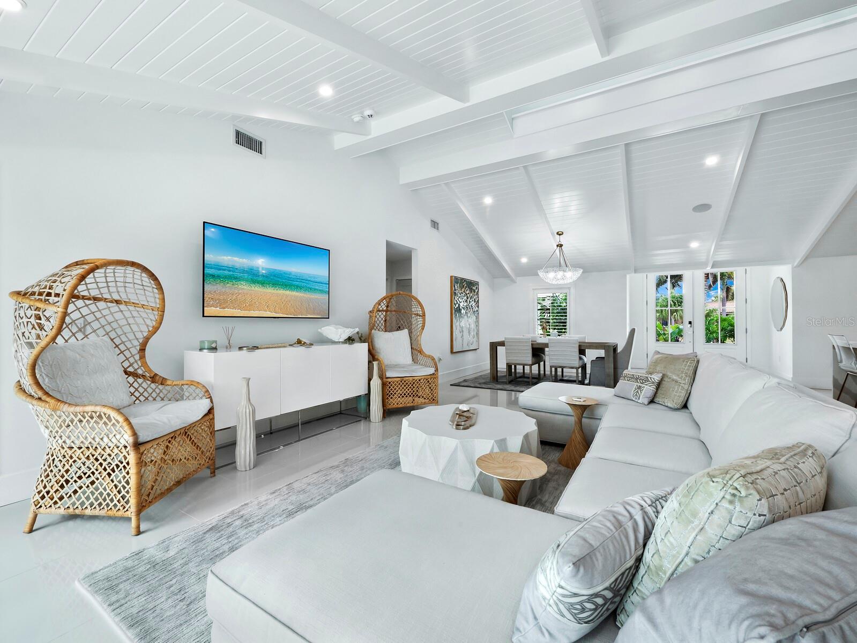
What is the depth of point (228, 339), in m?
3.10
